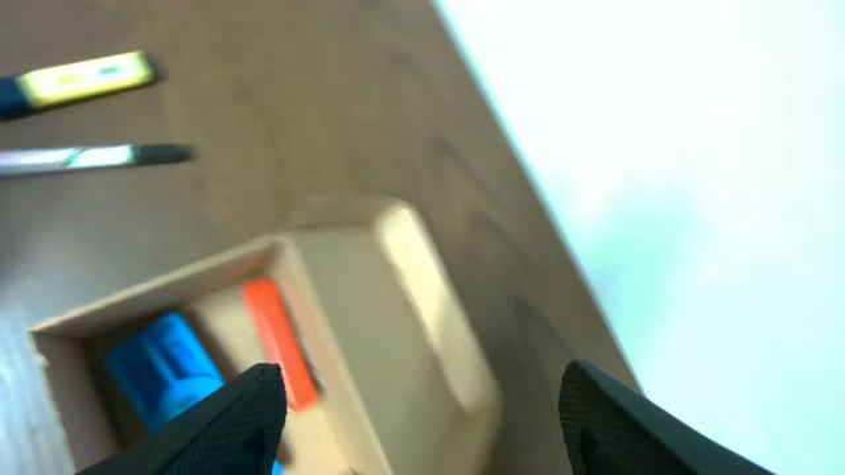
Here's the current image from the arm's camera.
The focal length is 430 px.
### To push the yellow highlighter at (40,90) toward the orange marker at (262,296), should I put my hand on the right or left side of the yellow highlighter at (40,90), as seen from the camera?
left

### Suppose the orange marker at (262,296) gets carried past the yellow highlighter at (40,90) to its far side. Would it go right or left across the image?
left

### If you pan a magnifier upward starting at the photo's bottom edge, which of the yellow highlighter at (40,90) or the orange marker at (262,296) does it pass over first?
the orange marker

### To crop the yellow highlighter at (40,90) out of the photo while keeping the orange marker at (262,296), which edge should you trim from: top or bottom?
top

